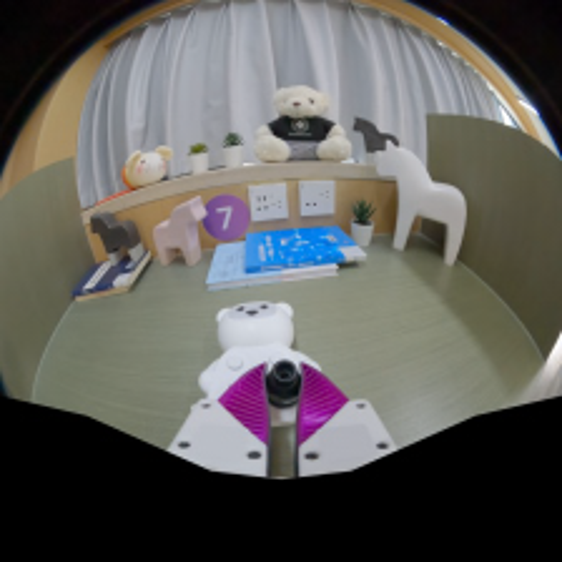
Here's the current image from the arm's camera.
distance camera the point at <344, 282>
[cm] 38.6 cm
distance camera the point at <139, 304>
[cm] 36.2 cm
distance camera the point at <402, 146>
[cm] 81.7 cm
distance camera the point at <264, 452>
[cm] 6.3 cm
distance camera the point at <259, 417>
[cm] 8.6 cm
